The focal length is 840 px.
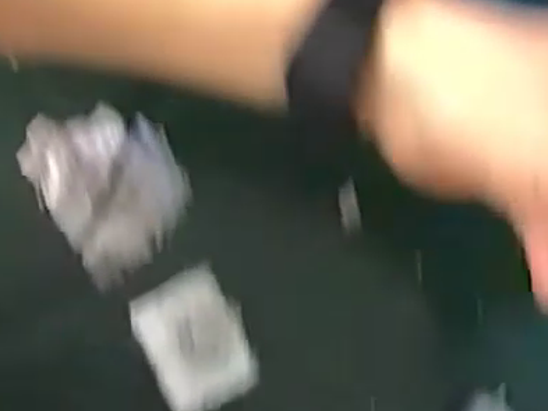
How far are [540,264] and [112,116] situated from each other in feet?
0.591

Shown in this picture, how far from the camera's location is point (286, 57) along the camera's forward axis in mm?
262

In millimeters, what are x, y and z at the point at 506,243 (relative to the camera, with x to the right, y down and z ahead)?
(108, 17, 386)

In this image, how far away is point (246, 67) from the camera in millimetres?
268

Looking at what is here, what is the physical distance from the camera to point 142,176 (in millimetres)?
335

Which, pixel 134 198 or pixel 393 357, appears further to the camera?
pixel 393 357

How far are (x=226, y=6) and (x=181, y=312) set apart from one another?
5.09 inches

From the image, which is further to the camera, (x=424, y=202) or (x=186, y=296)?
(x=424, y=202)

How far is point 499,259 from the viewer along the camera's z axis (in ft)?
1.273

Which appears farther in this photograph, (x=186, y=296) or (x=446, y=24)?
(x=186, y=296)

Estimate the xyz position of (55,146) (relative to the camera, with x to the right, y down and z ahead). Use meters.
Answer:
(-0.089, -0.024, 0.342)

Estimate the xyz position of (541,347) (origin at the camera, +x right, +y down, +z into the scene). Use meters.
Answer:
(0.124, 0.066, 0.385)

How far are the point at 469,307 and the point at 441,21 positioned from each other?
0.188 meters

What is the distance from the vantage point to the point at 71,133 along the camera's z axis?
1.125ft

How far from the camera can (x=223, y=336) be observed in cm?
33.1

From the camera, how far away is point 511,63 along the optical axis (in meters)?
0.240

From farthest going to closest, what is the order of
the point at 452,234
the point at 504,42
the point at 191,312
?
the point at 452,234
the point at 191,312
the point at 504,42

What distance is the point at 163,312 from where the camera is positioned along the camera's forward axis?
0.330 m

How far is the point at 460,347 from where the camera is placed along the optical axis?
398 millimetres

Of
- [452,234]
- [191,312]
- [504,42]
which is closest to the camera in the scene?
[504,42]

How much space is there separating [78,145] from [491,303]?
0.661ft

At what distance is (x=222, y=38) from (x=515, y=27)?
0.089 m

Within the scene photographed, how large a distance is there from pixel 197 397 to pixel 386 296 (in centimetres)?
12.2
